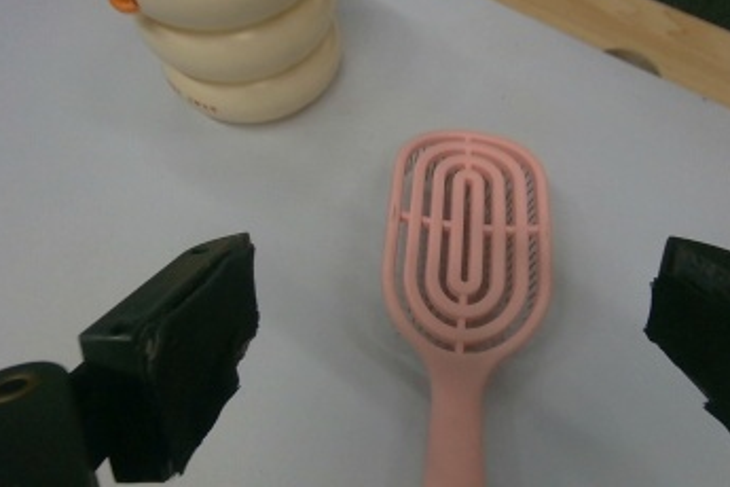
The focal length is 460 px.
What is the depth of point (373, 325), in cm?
21.8
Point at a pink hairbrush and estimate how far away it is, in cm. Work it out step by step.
Pixel: (466, 278)
Endpoints: (390, 309), (544, 309)
Size in the image = 544 - 390 = 154 px
Real size: about 6.4 cm
Depth = focal length * real size / size in the image = 460 * 6.4 / 154 = 19.1 cm
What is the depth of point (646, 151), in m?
0.265
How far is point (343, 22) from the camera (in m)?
0.304
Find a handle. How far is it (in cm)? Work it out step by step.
Pixel: (453, 460)
Endpoints: (430, 430), (481, 434)
Size in the image = sqrt((481 - 430)^2 + (434 - 430)^2) = 51 px
Real size: about 2.0 cm
Depth = focal length * real size / size in the image = 460 * 2.0 / 51 = 18.0 cm
